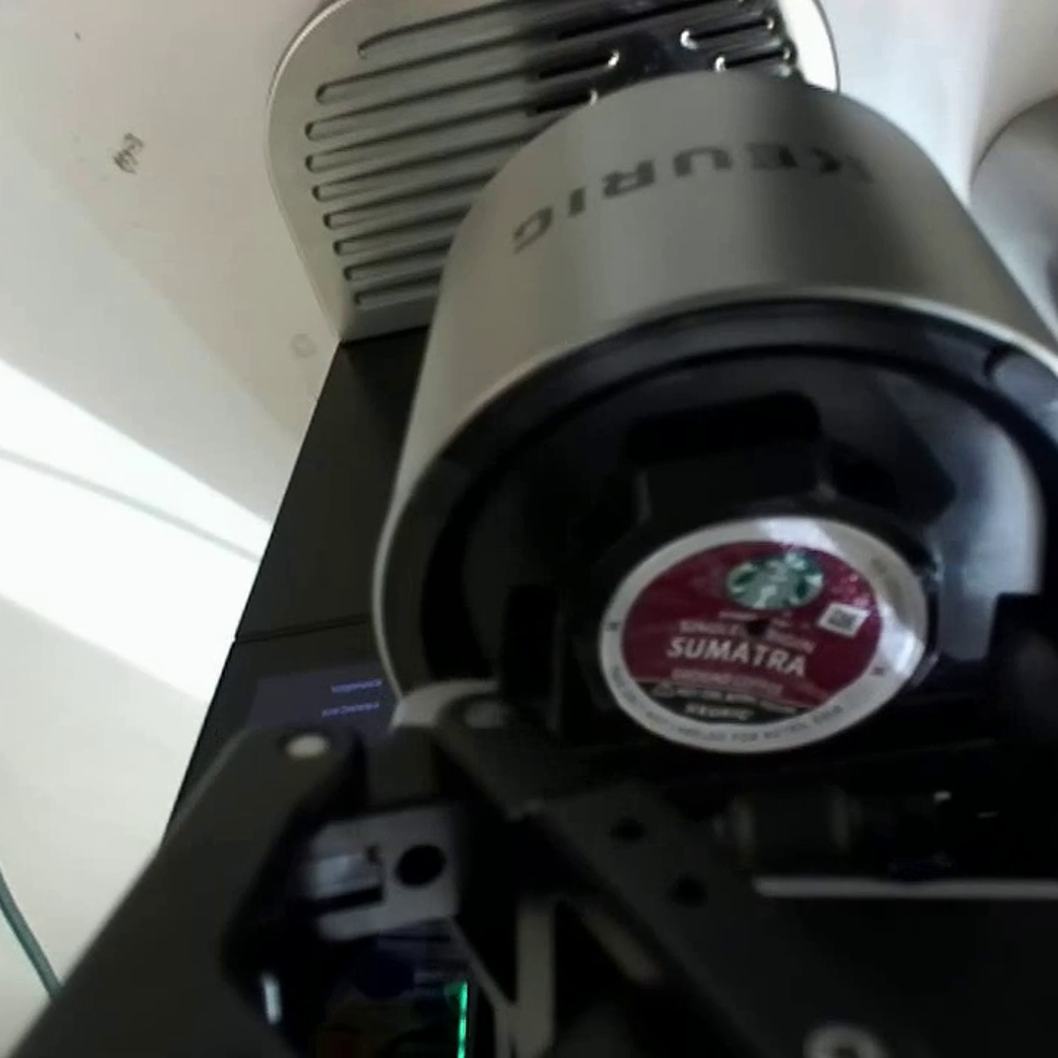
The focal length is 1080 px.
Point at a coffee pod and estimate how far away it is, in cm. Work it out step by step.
Position in the image: (750, 661)
Edge pixels: (599, 660), (928, 605)
Size in the image = sqrt((928 - 599)^2 + (660 - 605)^2) = 334 px
Physical size: about 5.1 cm
Distance from the camera = focal length * physical size / size in the image = 1080 * 5.1 / 334 = 16.5 cm
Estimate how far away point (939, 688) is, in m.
0.188
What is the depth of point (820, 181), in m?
0.161
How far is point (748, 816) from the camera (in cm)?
19.4
